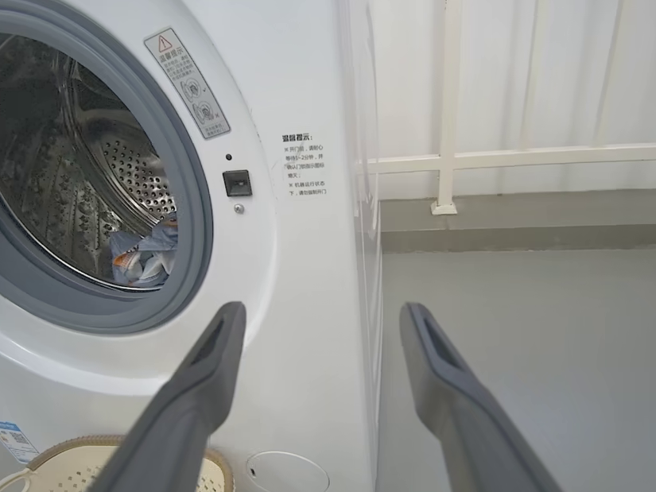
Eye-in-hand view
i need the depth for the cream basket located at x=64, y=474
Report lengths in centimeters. ~46.7 cm
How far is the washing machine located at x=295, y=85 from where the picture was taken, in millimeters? ~257 mm
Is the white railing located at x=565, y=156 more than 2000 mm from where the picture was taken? No
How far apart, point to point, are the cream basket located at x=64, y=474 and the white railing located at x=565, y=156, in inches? ~46.0 in
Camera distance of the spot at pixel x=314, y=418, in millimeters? ~405 mm
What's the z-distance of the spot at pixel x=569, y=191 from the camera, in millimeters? ~1136 mm
